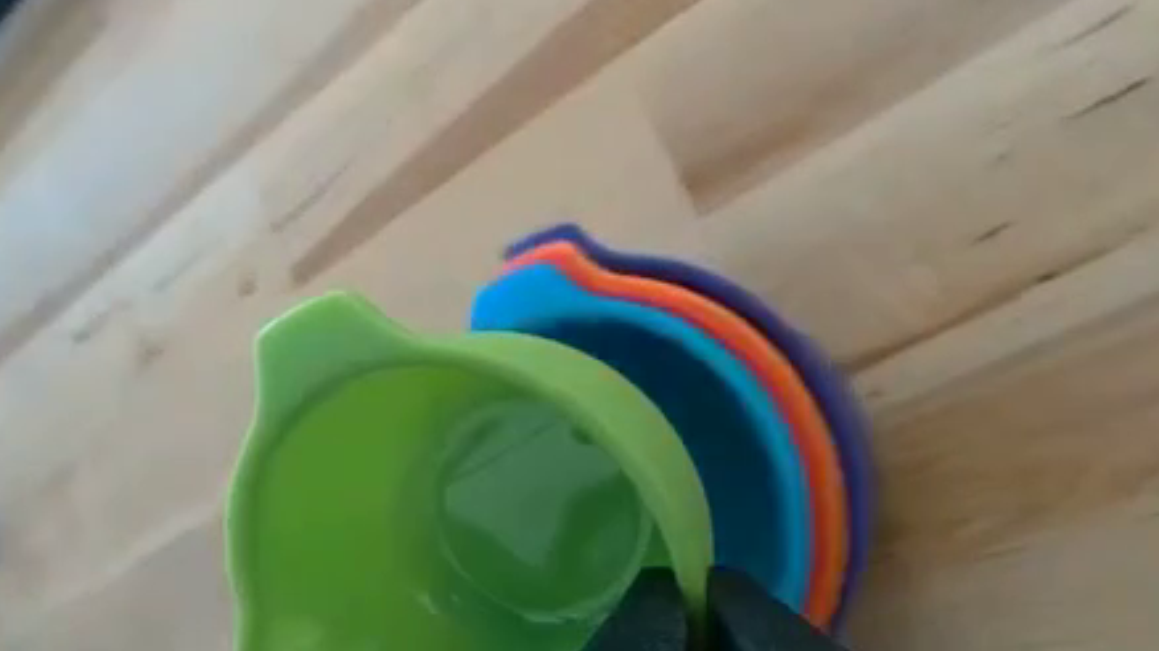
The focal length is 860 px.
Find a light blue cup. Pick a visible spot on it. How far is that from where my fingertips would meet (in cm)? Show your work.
Where the fingertips would meet: at (698, 604), depth ≈ 10.9 cm
Light blue cup: at (707, 390), depth ≈ 13.3 cm
Forward = object depth - fingertip depth = 13.3 - 10.9 = 2.4 cm
Right of the fingertips ≈ 0.4 cm
Down from the fingertips ≈ -2.9 cm
Total distance = √(forward² + right² + down²) = √(2.4² + 0.4² + (-2.9)²) = 3.8 cm
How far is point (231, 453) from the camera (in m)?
0.262
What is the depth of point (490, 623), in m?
0.136
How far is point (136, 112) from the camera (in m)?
0.266
